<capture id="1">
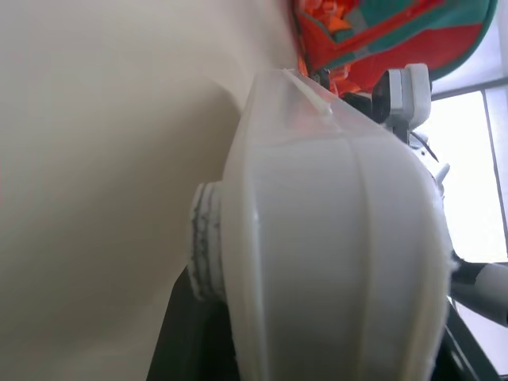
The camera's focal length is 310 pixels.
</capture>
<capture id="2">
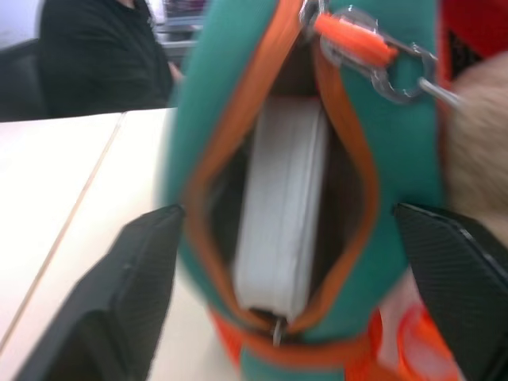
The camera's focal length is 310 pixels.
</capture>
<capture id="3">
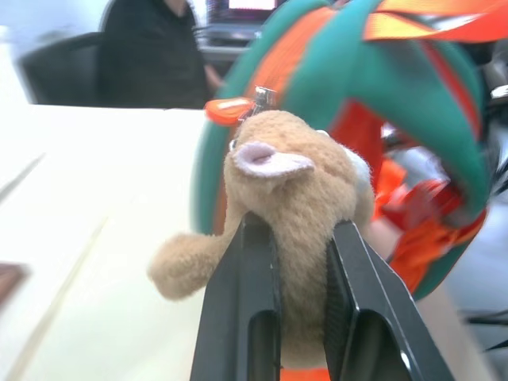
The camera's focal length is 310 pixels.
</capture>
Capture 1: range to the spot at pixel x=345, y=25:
40.6 cm
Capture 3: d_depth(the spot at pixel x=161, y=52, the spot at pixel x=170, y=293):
78.4 cm
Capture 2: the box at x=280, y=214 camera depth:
10.0 cm
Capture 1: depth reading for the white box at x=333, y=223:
5.3 cm
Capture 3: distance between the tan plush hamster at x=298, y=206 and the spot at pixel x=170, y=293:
5.3 cm
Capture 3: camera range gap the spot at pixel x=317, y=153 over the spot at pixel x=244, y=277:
2.4 cm
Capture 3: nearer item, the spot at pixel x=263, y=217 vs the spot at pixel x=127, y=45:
The spot at pixel x=263, y=217
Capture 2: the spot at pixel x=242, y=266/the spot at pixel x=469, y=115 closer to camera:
The spot at pixel x=469, y=115
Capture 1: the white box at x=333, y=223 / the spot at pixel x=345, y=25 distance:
43.1 cm
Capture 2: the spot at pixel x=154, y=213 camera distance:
8.6 cm
